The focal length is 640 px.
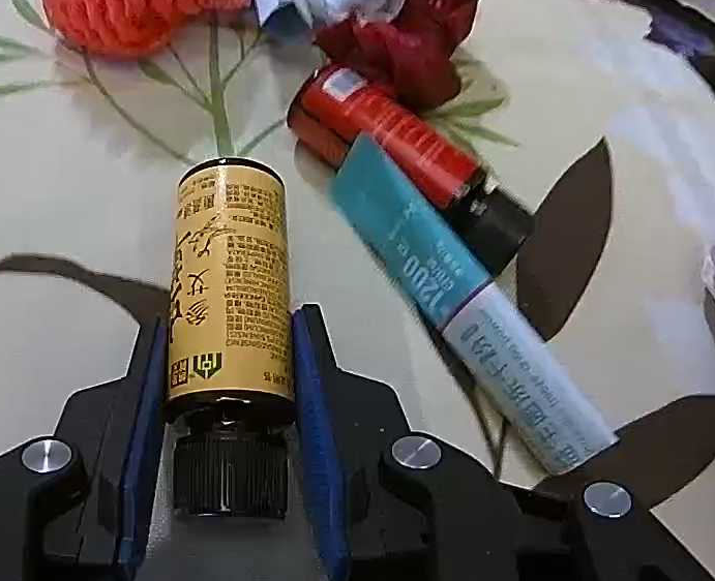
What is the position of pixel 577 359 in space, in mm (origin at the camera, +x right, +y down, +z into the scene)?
(58, 19, 159)

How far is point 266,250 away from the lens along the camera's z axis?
120 millimetres

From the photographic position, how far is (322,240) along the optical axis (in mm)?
161

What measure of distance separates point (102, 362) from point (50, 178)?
56 millimetres

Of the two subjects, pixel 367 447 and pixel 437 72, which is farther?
pixel 437 72

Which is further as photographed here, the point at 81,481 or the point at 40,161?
the point at 40,161

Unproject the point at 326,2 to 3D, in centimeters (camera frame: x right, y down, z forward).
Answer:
(-0.7, -8.7, 18.0)

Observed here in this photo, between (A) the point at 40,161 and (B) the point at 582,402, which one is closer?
(B) the point at 582,402

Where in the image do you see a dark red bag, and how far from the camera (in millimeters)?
[403,47], 167 millimeters

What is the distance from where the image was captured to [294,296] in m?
0.15

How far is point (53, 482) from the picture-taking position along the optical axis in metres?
0.07

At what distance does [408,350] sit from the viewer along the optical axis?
5.91 inches

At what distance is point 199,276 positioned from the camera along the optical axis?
0.12 metres

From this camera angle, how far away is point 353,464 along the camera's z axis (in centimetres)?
8.3

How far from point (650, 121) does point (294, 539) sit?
19.4 cm

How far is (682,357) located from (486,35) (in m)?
0.14

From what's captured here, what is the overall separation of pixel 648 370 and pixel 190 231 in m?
0.12

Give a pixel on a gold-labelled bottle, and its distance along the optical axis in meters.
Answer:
(229, 248), 0.117 meters

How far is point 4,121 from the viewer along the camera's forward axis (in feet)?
0.52

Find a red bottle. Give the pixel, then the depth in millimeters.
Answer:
[392, 134], 156 millimeters
